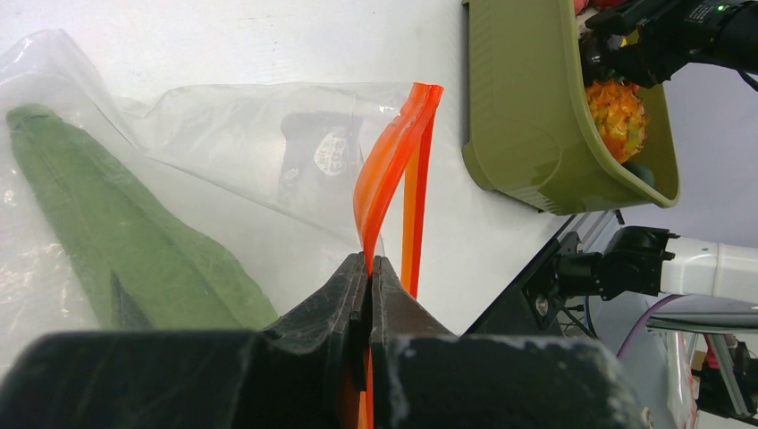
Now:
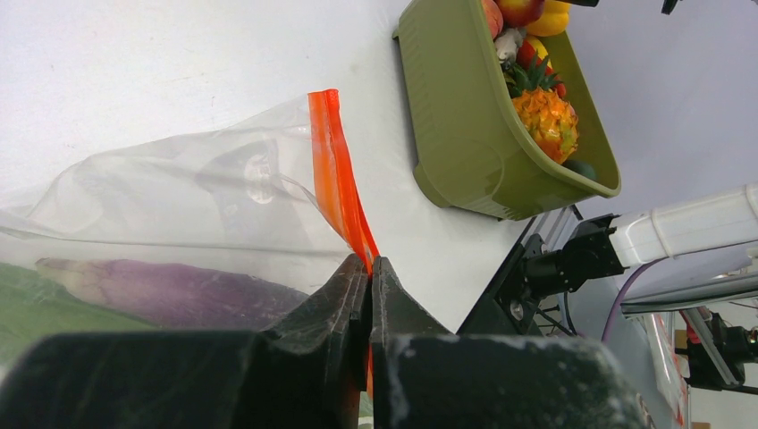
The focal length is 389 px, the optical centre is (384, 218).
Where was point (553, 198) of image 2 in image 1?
[600, 199]
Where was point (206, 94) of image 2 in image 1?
[269, 38]
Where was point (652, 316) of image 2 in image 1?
[675, 334]
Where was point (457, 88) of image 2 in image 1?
[525, 67]
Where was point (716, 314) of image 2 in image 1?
[742, 343]
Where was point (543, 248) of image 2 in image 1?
[579, 247]
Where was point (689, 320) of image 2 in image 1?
[712, 344]
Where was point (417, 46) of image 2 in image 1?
[489, 15]
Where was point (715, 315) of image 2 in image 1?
[740, 344]
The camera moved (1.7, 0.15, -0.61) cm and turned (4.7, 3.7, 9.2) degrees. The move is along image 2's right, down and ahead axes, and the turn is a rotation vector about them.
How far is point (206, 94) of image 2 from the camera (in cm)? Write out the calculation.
In image 1: (269, 38)
Lens distortion: small
Corrected for the turn = (269, 38) rotated by (-4.7, -3.7, -9.2) degrees = (221, 94)
Shift in x = 221 − 206 = 15 px
Pixels from centre = 221 − 384 = -163 px
Depth = (focal length × move right − pixels from centre × move ahead) / shift = (389 × 1.7 − (-163) × (-0.61)) / 15 = (661.3 − 99.43) / 15 = 561.87 / 15 = 37.5 cm
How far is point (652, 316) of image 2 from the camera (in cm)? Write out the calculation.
In image 1: (675, 334)
Lens distortion: small
Corrected for the turn = (675, 334) rotated by (-4.7, -3.7, -9.2) degrees = (660, 318)
Shift in x = 660 − 652 = 8 px, too small to triangulate
Depth ≈ 90.2 cm
